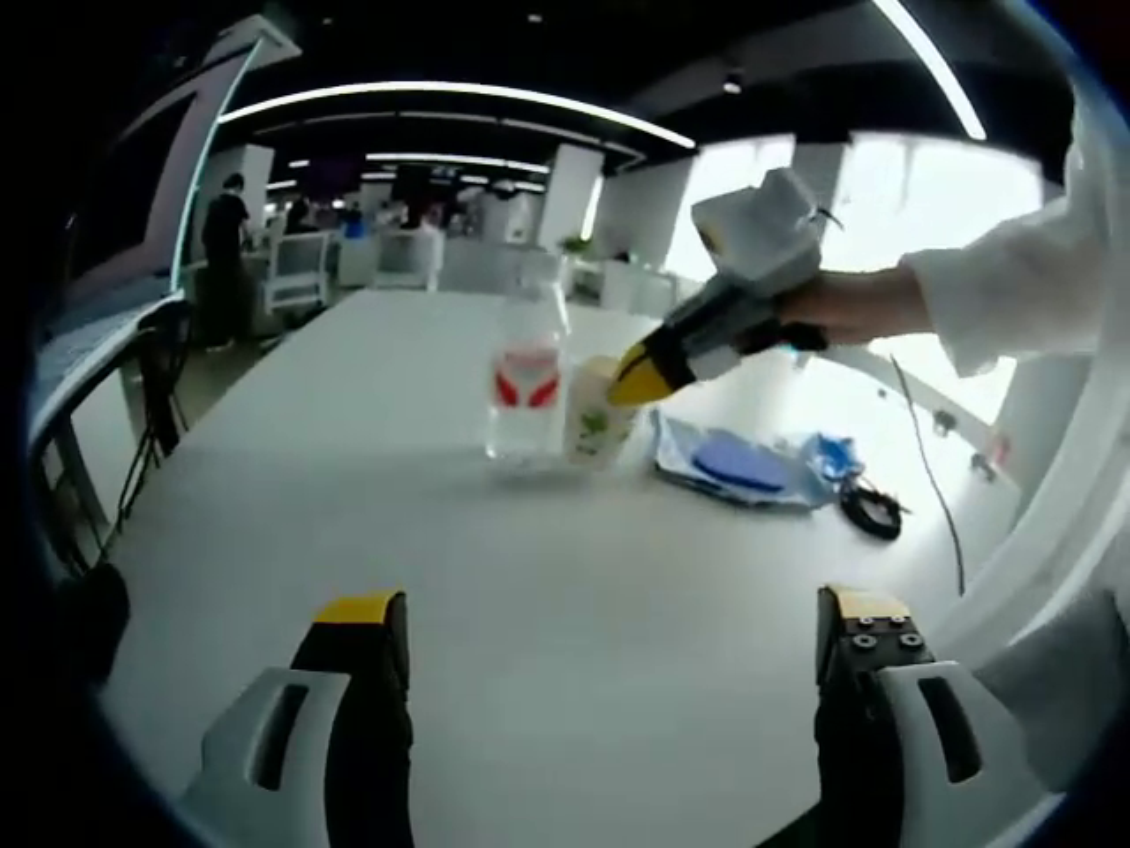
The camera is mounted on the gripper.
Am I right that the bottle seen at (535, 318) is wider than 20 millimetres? Yep
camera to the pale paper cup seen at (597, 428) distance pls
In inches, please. About 11.6 inches.
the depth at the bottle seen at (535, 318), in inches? 9.8 inches, roughly.
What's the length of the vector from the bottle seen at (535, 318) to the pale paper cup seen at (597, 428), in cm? Somewhere around 9.8 centimetres.
